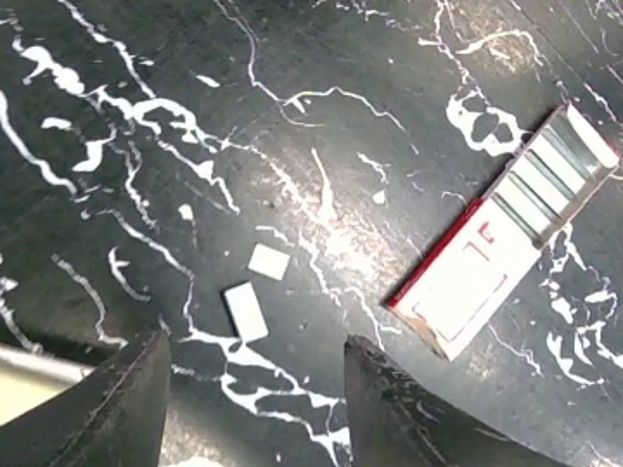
estimated depth of the point at <338, 379>:
12.6 inches
the point at <222, 135> observed depth:
12.0 inches
range the point at <237, 30> to the point at <324, 215>:
3.6 inches
greater camera distance (the point at <101, 51>, the point at <601, 66>):
The point at <601, 66>
